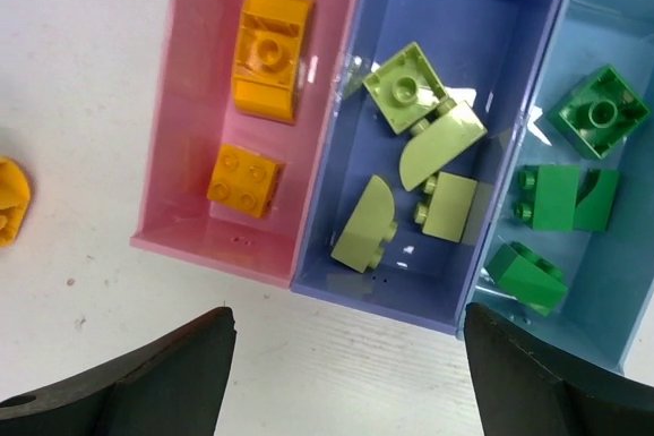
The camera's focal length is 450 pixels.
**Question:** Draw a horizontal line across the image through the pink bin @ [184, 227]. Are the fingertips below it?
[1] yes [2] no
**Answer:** 1

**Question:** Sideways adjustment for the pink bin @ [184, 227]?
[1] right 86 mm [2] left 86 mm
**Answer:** 2

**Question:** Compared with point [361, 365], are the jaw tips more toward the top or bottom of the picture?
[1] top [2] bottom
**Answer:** 1

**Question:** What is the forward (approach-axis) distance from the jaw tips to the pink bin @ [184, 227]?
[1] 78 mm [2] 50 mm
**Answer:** 1

